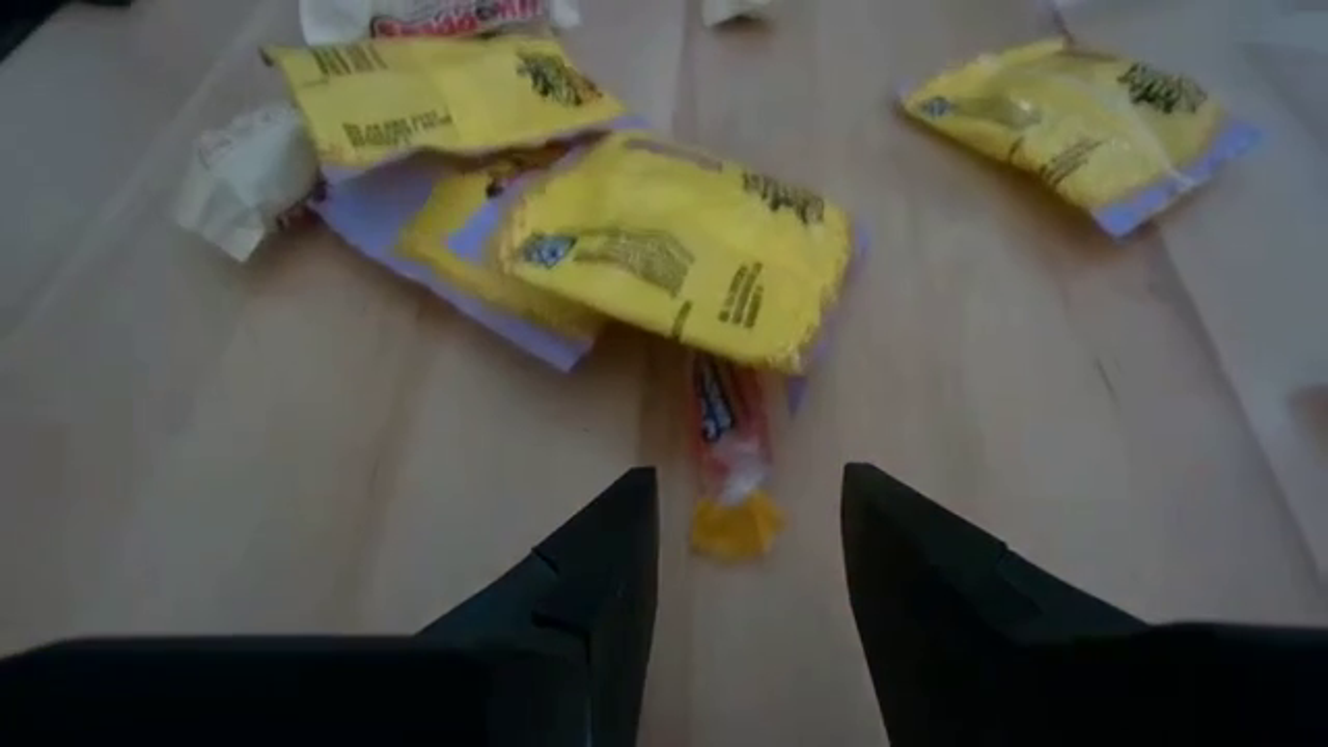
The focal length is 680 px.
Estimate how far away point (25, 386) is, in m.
0.137
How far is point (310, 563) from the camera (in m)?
0.122
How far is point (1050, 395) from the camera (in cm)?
15.2
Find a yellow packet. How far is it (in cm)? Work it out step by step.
Position in the image: (426, 92)
Endpoints: (302, 109), (595, 85)
Apparent span = sqrt((595 - 302)^2 + (109 - 85)^2) = 294 px
Real span ≈ 7.3 cm
Distance from the camera = focal length * real span / apparent span = 680 * 7.3 / 294 = 16.9 cm
